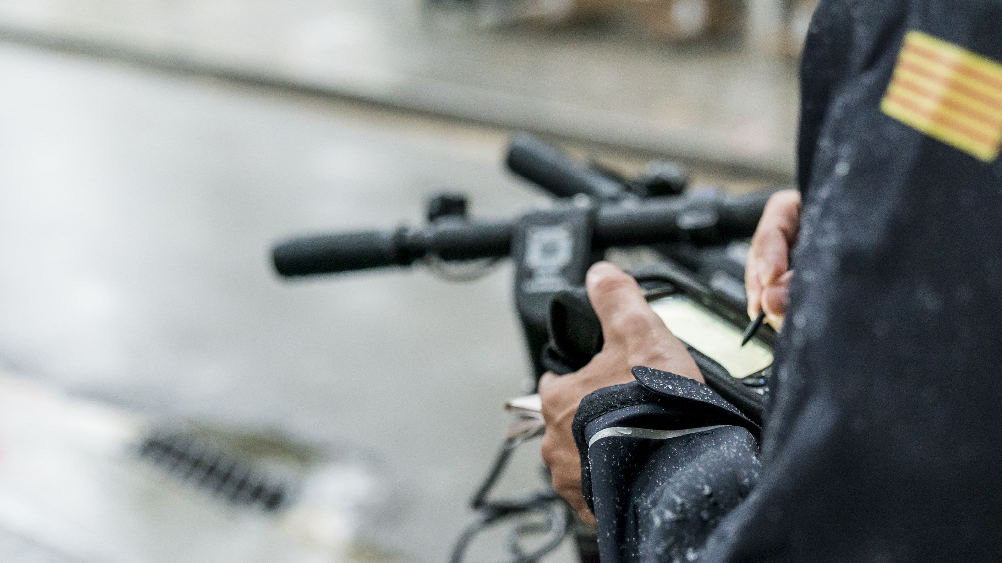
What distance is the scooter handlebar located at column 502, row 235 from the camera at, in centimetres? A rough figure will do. Its depth is about 166 centimetres.
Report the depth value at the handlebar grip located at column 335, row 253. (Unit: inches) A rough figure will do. Around 67 inches.
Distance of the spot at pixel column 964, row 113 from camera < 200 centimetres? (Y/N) Y
